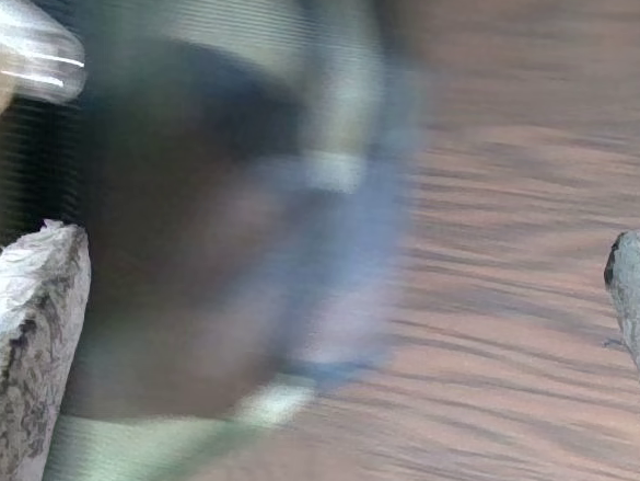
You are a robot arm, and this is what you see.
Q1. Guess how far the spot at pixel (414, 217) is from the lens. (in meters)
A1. I'd say 0.265 meters.

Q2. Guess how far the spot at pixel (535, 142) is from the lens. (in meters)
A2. I'd say 0.242 meters.

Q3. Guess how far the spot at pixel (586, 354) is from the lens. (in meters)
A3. I'd say 0.238 meters.

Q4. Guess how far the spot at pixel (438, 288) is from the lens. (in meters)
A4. I'd say 0.262 meters.

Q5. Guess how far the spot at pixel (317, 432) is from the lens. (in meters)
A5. I'd say 0.293 meters.

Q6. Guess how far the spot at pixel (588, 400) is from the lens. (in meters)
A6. I'd say 0.238 meters.

